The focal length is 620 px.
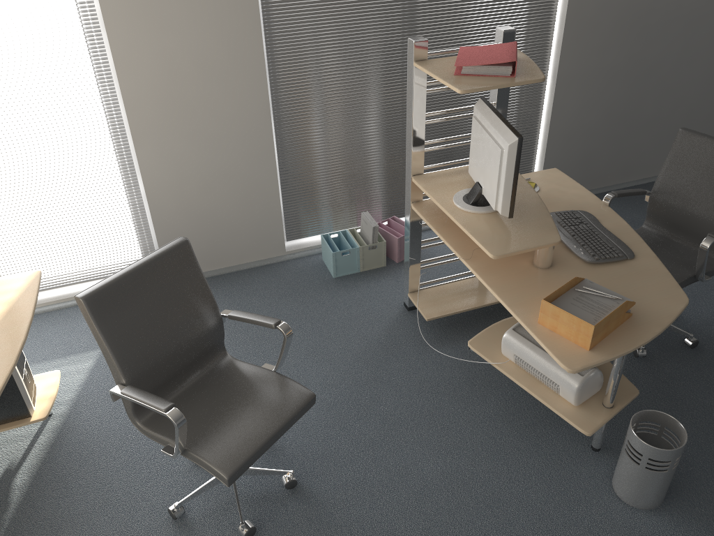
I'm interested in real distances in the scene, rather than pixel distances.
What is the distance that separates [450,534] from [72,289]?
9.05 feet

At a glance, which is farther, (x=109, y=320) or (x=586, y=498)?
(x=586, y=498)

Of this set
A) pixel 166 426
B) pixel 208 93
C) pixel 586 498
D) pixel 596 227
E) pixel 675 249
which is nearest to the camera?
pixel 166 426

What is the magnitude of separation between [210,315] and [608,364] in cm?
182

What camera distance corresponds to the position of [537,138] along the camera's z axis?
4533 mm

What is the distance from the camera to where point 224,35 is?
3.36 meters

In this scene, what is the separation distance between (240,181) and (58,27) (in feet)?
4.12

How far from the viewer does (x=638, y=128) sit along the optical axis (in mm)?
4730

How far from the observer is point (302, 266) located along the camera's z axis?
414 centimetres

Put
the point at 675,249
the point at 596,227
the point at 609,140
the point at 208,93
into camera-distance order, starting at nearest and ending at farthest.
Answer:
1. the point at 596,227
2. the point at 675,249
3. the point at 208,93
4. the point at 609,140

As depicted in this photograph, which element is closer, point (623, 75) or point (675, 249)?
point (675, 249)

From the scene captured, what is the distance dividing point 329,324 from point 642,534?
1887mm

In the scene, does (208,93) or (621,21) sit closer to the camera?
(208,93)

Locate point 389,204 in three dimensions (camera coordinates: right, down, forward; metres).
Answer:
(0.23, -0.45, 4.39)

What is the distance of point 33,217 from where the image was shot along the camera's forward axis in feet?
11.8

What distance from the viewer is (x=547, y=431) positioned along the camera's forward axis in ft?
9.56

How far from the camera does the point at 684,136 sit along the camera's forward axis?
3213mm

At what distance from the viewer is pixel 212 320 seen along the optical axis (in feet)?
8.29

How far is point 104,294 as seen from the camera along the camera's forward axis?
2.18 meters

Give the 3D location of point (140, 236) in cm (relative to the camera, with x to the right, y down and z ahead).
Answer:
(-135, -20, 386)

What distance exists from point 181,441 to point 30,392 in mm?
1204

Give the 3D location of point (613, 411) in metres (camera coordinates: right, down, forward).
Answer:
(1.09, 0.61, 2.64)

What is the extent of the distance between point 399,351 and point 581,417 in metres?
1.09
